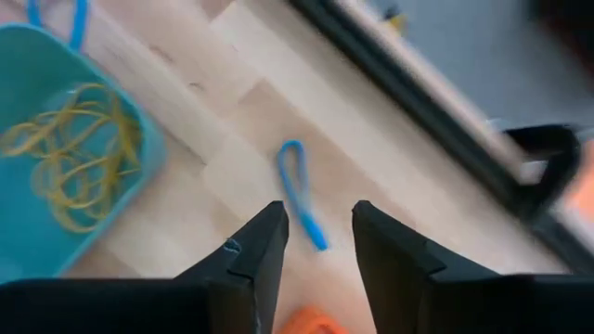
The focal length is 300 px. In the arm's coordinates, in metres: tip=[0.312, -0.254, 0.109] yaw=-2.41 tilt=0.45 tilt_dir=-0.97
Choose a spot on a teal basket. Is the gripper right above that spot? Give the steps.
Teal basket: at (44, 69)
Going straight down, the gripper lands at: (299, 203)
Error right in the picture ≈ -0.157 m
Error up in the picture ≈ 0.080 m
Picture right, in the arm's axes = (cos(yaw), sin(yaw)) = (cos(-2.41), sin(-2.41)) = (-0.744, -0.668)
Picture up, in the arm's axes = (-sin(yaw), cos(yaw)) = (0.668, -0.744)
Move = error right × picture right + error up × picture up = -0.157 × (-0.744, -0.668) + 0.080 × (0.668, -0.744) = (0.170, 0.045) m
Goal = tip + move = (0.312, -0.254) + (0.170, 0.045) = (0.482, -0.209) m
Distance to move = √(0.170² + 0.045²) = 0.176 m
Lined up (within 0.02 m)? 0.176 ≥ 0.02, so no
